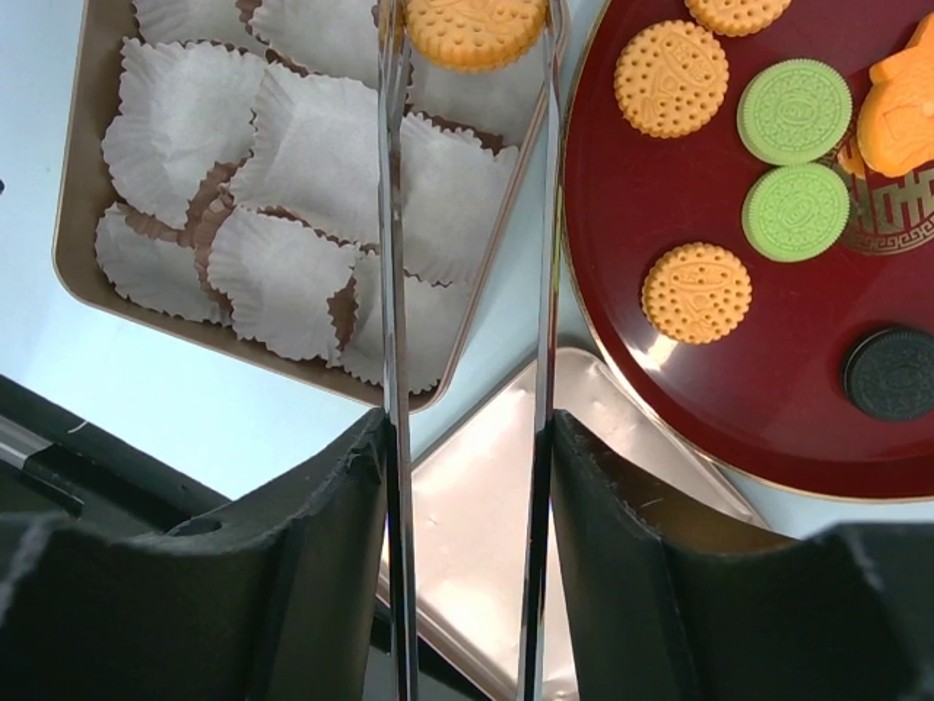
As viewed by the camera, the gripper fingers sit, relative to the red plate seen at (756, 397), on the left.
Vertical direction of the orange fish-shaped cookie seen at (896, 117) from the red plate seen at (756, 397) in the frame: up
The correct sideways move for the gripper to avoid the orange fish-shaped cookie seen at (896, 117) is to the left.
